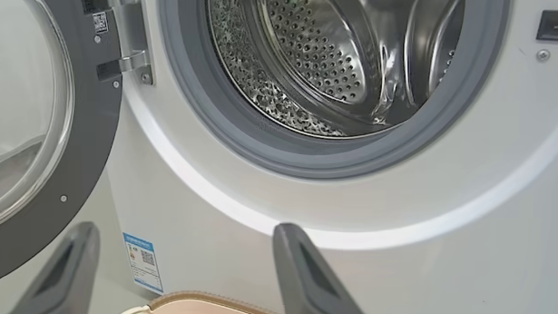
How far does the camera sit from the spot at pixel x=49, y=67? It's about 39.4 cm away.
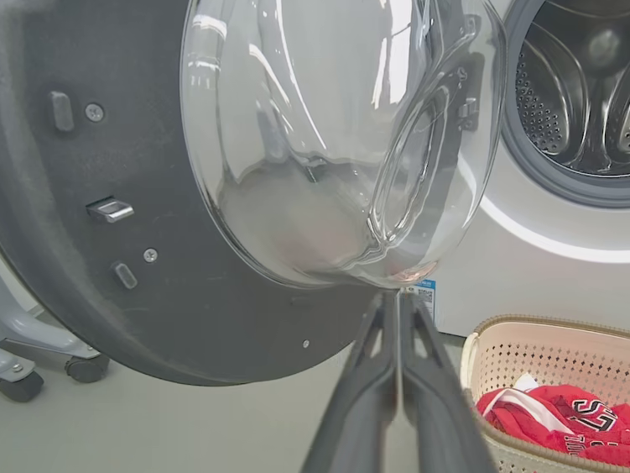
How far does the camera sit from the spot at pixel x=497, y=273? It's about 58.9 cm away.
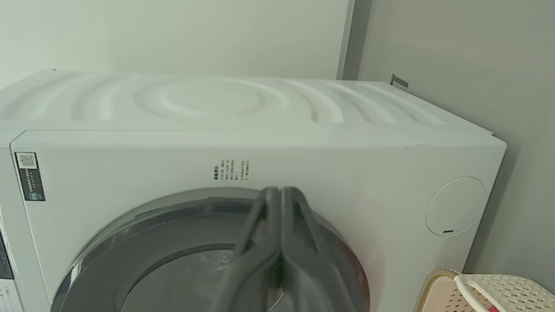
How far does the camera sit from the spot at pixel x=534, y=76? It's about 49.4 cm away.
